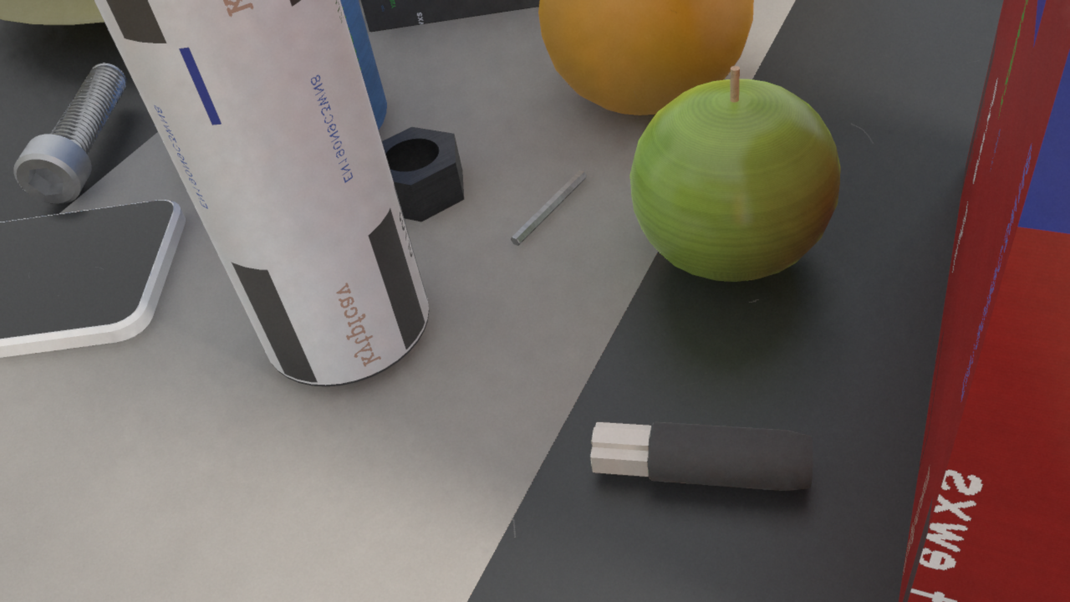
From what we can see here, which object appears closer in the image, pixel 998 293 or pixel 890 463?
pixel 998 293

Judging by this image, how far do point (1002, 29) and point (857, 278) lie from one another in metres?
0.081

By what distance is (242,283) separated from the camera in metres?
0.258

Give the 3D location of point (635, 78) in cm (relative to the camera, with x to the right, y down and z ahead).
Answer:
(3.5, -7.8, 32.9)

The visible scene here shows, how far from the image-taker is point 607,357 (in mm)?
280

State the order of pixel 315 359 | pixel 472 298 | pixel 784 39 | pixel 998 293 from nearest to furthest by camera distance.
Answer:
pixel 998 293, pixel 315 359, pixel 472 298, pixel 784 39

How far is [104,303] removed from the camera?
31.6cm

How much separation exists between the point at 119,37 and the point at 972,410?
0.187m

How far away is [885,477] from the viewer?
0.781 feet

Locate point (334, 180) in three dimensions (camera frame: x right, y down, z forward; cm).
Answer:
(-5.0, -3.0, 23.6)

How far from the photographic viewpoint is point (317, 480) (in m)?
0.261

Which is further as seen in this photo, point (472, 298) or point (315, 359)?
point (472, 298)

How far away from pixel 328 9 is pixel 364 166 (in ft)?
0.137

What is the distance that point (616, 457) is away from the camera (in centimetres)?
24.1

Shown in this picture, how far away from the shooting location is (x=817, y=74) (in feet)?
1.224

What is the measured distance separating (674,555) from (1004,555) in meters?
0.085

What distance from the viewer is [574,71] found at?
0.340 meters
